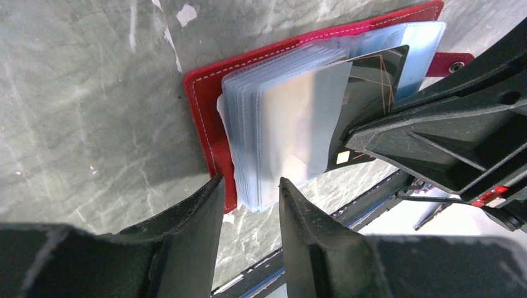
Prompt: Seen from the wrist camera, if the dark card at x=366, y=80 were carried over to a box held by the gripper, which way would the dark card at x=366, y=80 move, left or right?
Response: left

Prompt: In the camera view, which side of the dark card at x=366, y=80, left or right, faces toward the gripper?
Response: left

